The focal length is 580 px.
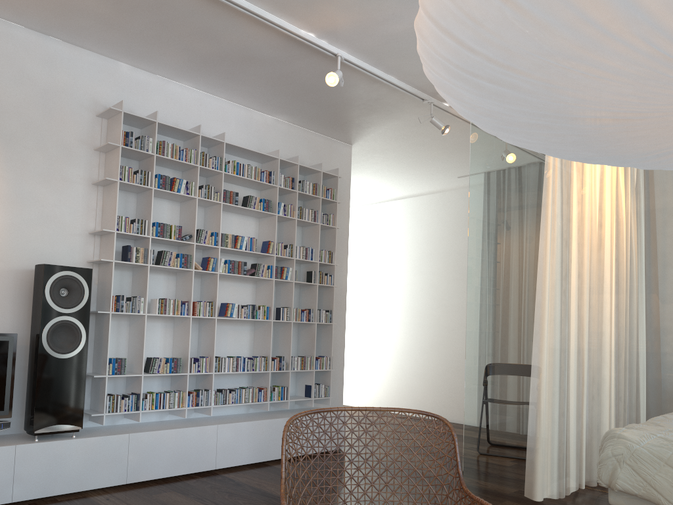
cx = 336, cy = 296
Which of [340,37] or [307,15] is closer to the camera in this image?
[307,15]

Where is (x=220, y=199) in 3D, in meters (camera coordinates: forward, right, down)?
(4.27, -0.85, -0.71)

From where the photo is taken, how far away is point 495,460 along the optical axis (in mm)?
2744

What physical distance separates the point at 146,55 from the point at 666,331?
11.4ft

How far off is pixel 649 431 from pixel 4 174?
363cm

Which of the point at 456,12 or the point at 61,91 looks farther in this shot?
the point at 61,91

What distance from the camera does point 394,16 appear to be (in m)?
3.27

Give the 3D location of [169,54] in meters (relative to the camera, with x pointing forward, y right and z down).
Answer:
(3.84, -1.10, -1.59)

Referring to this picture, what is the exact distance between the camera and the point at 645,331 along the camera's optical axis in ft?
7.61

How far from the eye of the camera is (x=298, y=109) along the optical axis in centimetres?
471

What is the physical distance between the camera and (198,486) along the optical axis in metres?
3.66

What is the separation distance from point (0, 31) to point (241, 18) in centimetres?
145

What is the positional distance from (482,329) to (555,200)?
0.69 meters

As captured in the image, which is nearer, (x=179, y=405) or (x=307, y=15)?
(x=307, y=15)

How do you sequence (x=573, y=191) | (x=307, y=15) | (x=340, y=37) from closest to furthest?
(x=573, y=191) → (x=307, y=15) → (x=340, y=37)

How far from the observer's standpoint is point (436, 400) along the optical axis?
6949 mm

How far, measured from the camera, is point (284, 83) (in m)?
4.23

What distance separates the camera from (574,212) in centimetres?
256

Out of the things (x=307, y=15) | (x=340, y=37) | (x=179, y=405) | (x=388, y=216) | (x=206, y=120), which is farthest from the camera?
(x=388, y=216)

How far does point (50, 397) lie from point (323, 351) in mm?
2341

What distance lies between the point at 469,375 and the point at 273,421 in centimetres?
198

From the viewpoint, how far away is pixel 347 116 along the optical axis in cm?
481

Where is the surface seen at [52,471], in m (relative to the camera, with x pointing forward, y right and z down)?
(3.28, -1.60, 0.99)
